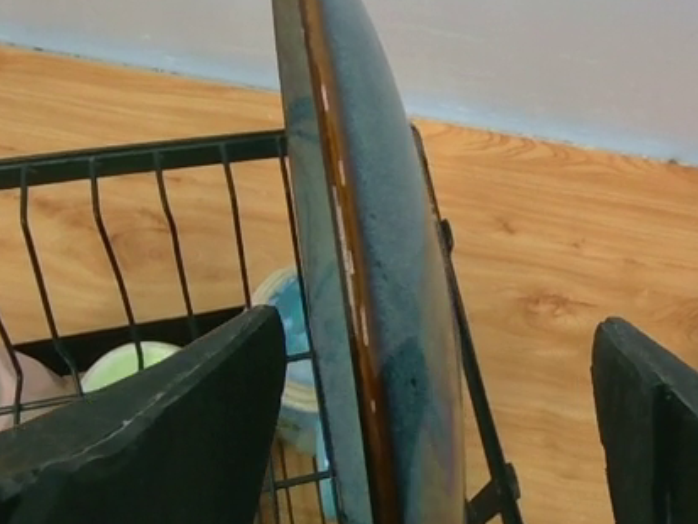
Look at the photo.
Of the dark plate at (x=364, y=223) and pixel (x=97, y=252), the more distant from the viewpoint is pixel (x=97, y=252).
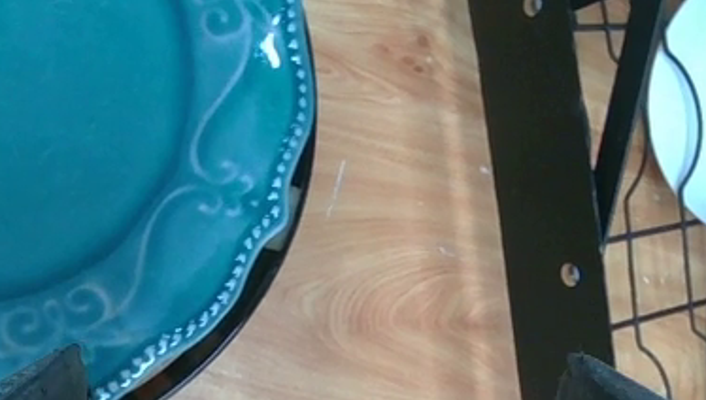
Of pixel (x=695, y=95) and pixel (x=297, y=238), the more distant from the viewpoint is pixel (x=695, y=95).
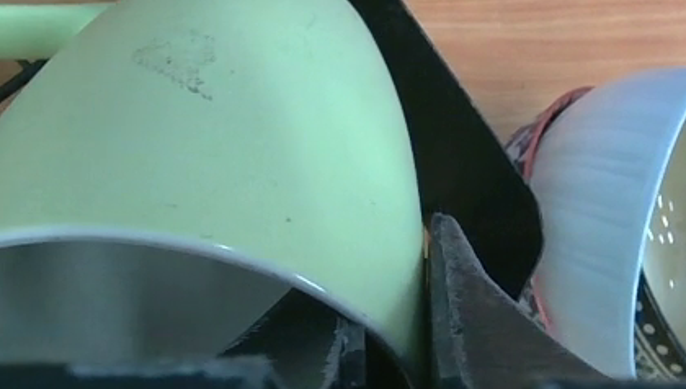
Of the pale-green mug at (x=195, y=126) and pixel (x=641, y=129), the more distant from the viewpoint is pixel (x=641, y=129).
